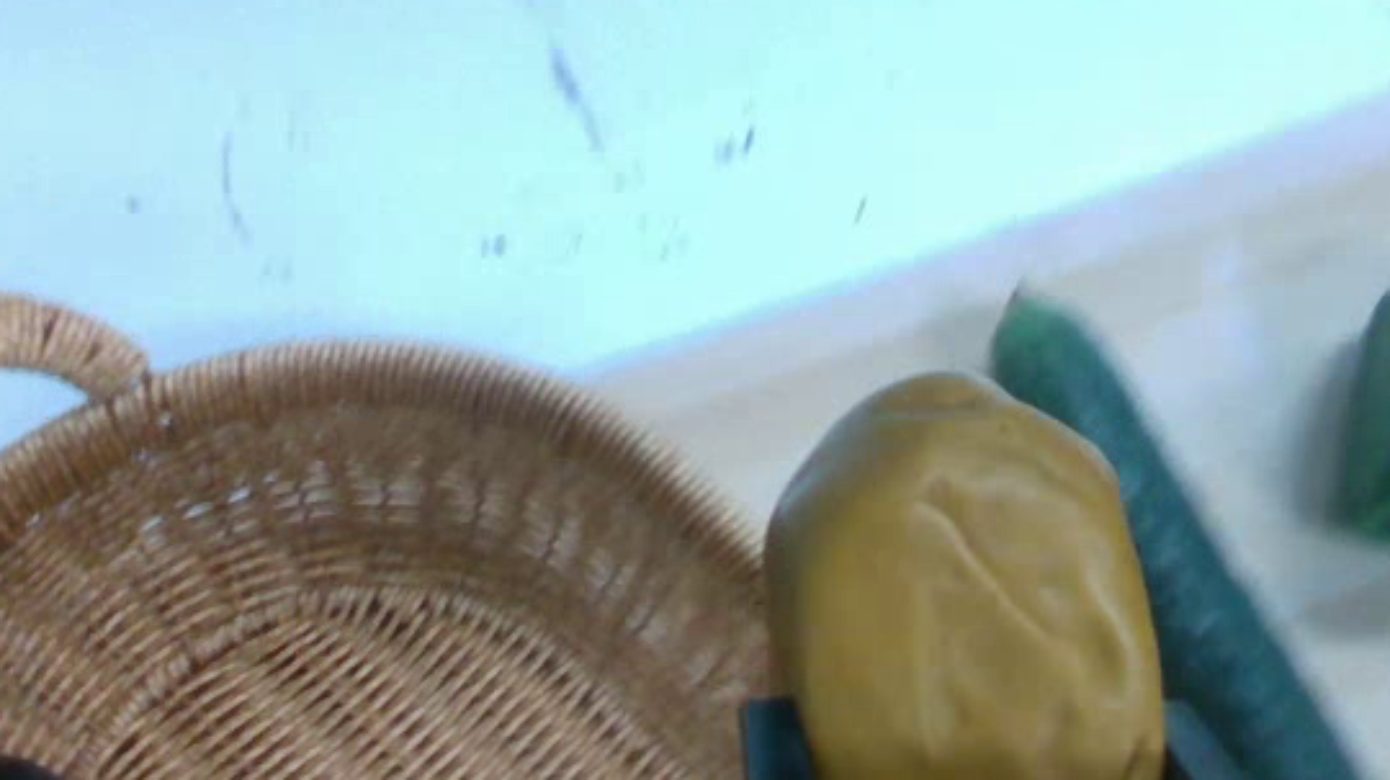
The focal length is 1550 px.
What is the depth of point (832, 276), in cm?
48.7
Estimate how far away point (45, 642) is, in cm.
42.4
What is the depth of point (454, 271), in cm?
48.9
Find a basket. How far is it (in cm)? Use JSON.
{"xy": [356, 619], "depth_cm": 44.5}
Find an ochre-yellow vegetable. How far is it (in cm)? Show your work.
Pixel: (961, 629)
Edges: (809, 742), (1157, 656)
Size in pixels = √((1157 - 809)² + (742 - 656)²) = 358 px
Physical size ≈ 3.9 cm
Distance = focal length · physical size / size in pixels = 1550 · 3.9 / 358 = 16.9 cm
